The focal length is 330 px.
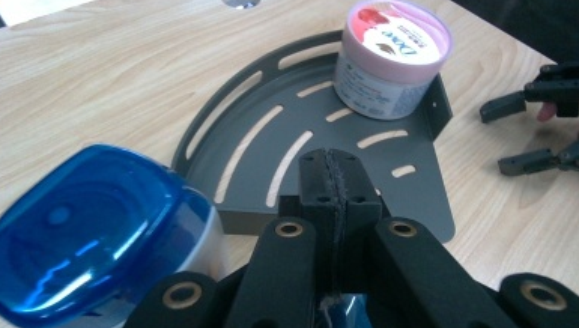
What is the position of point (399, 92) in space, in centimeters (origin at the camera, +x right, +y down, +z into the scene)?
(9.7, -6.3, 28.5)

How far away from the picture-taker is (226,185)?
0.265m

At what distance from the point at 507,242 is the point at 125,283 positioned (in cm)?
29.2

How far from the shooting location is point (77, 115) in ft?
0.954

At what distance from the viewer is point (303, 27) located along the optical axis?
39.2 centimetres

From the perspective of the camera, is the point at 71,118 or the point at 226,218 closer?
the point at 226,218

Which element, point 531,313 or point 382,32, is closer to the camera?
point 531,313

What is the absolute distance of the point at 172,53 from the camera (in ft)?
1.134

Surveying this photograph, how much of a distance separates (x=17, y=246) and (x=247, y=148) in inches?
8.70

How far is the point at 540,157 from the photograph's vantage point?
270 millimetres

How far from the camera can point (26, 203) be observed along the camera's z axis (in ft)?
0.239

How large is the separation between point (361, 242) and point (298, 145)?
0.213 metres

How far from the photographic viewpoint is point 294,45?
311 mm

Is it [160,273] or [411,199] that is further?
[411,199]

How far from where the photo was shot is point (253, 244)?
0.798 feet

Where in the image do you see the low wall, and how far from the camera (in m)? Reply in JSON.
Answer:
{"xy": [436, 112], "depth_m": 0.304}

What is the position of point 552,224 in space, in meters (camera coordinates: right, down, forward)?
(0.229, 0.053, 0.276)
